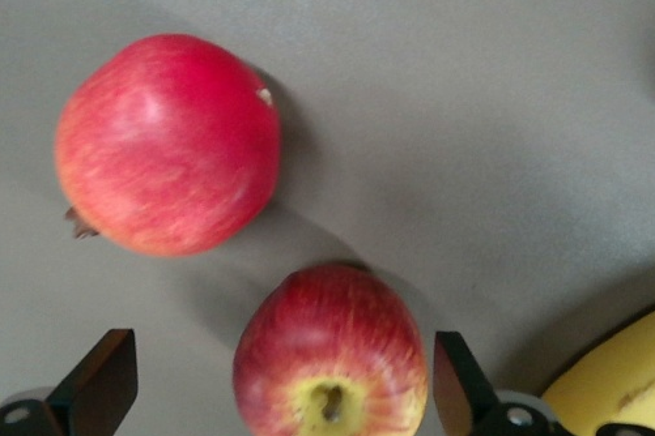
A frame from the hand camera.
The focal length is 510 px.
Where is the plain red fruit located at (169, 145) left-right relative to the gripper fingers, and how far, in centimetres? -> Compared with the fingertips, the plain red fruit located at (169, 145) sits off to the side by 3.4 cm left.
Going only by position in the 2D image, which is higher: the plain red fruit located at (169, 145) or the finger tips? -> The plain red fruit located at (169, 145) is higher in the 2D image.
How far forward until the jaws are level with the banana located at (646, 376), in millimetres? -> The approach-axis offset between the TCP and the banana located at (646, 376) is 26 mm.
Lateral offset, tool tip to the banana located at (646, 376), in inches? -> Lining my fingers up with the banana located at (646, 376) takes a sideways move of 5.4 in right.
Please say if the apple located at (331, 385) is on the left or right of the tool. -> To center on the apple located at (331, 385), the arm must translate right.
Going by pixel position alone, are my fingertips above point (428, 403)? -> Yes.
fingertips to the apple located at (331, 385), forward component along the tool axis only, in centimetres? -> For the fingertips to be even with the apple located at (331, 385), the arm must advance 0.7 cm.
